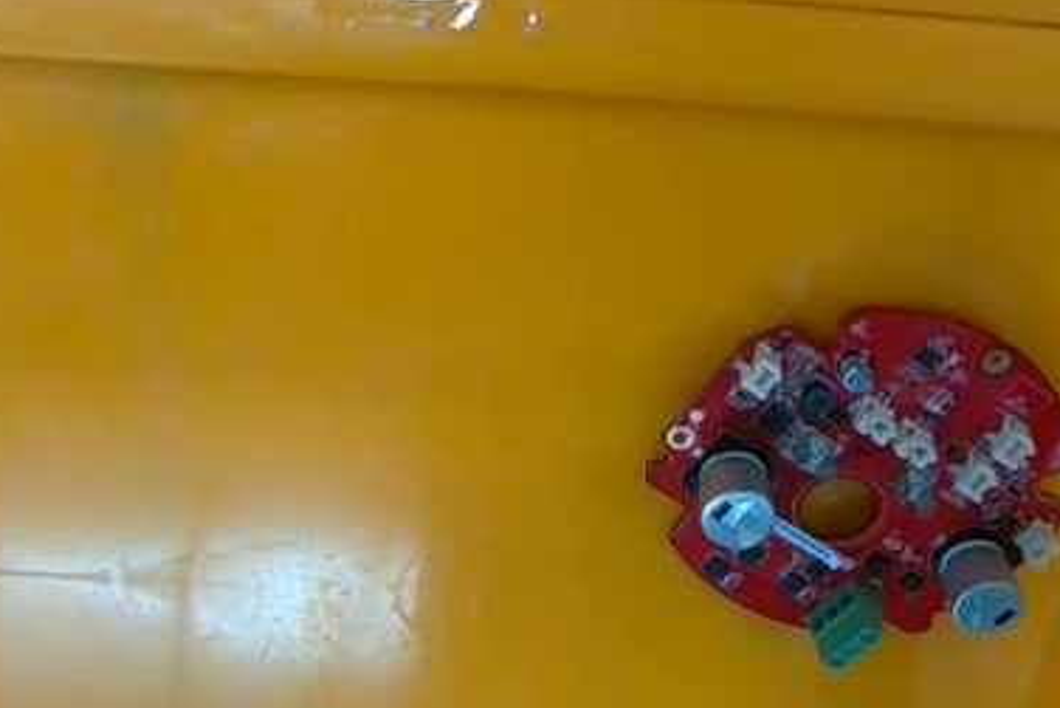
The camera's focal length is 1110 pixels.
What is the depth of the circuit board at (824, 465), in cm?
25.0
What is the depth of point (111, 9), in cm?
15.5
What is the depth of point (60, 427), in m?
0.251
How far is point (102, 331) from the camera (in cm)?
24.2
